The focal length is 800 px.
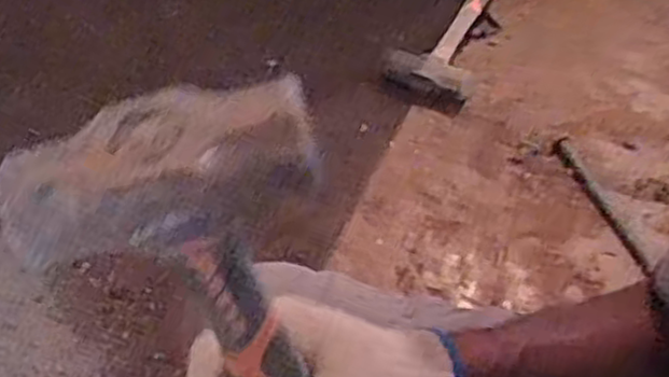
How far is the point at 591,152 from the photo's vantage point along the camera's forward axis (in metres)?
1.111

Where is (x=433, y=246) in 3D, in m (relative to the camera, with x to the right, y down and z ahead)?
(0.126, 0.074, 1.036)

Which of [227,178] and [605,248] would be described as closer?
[227,178]

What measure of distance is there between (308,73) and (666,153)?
52.8 cm

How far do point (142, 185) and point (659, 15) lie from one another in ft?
3.867

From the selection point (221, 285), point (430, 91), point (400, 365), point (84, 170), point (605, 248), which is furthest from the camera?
point (430, 91)

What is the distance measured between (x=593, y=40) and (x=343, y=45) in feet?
1.247

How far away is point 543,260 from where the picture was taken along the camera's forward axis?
1.017 metres

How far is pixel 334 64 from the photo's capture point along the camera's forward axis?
1.285 meters

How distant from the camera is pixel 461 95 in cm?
116.4

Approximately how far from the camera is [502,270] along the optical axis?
1.012 m

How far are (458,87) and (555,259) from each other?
0.290 m

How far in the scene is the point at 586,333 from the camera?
1.583 ft

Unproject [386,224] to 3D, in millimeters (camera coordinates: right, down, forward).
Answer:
(67, 47, 1052)

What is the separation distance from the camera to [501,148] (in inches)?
44.18

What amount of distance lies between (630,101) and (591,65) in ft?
0.278

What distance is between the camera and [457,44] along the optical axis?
1204 mm

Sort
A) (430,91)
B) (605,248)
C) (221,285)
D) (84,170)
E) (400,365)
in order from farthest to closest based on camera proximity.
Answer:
1. (430,91)
2. (605,248)
3. (400,365)
4. (221,285)
5. (84,170)

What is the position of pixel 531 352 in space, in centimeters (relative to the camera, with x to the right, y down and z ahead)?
(11.3, 9.4, 47.0)

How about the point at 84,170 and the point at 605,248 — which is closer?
the point at 84,170

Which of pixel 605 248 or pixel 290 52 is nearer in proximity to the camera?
pixel 605 248

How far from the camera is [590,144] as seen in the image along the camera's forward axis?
1118 mm

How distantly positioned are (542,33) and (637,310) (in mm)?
810
